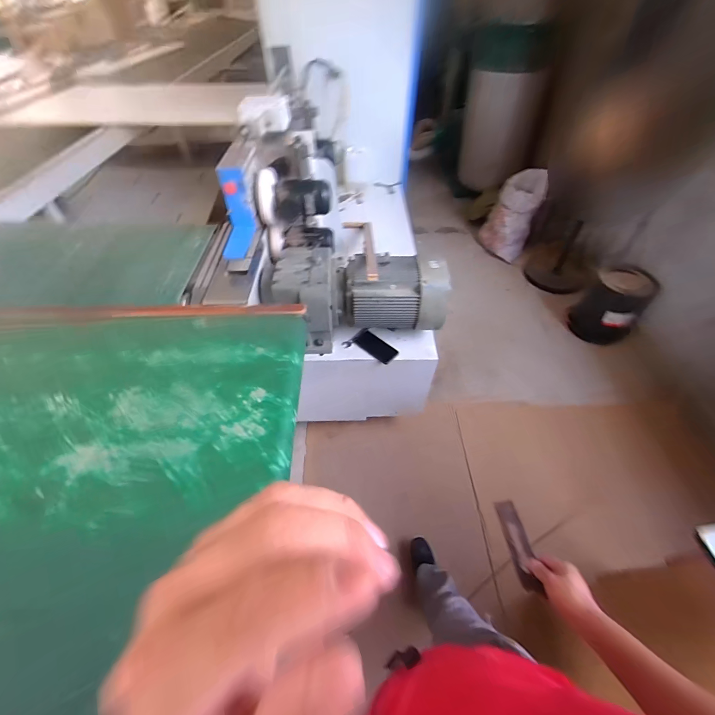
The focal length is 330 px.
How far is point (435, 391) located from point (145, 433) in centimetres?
172.1

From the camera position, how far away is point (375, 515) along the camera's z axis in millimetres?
1806

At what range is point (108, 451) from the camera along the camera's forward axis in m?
0.72

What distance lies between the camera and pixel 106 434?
74.4cm

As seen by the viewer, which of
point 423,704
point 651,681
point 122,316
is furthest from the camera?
point 122,316

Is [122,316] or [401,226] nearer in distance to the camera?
[122,316]

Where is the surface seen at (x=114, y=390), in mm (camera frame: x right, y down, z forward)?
(-611, 83, 823)

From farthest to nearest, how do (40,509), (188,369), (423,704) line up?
(188,369) > (40,509) > (423,704)

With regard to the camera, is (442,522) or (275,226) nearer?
(275,226)

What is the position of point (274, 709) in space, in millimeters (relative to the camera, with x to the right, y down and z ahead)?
(-23, 97, 91)

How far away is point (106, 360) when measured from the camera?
89.4 cm

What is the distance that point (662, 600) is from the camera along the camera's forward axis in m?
0.73

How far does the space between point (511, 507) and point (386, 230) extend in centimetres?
192.3

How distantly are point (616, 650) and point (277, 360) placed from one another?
82.2cm

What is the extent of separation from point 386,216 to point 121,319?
1839mm

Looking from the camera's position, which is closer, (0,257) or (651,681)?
(651,681)

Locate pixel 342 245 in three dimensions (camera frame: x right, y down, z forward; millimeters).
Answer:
(-81, -605, 1771)

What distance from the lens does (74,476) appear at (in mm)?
681

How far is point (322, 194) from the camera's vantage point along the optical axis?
50.04 inches

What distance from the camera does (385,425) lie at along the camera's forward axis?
1808mm

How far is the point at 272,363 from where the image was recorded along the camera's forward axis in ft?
2.88

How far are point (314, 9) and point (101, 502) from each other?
2659 mm

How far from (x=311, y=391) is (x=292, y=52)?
214.6cm
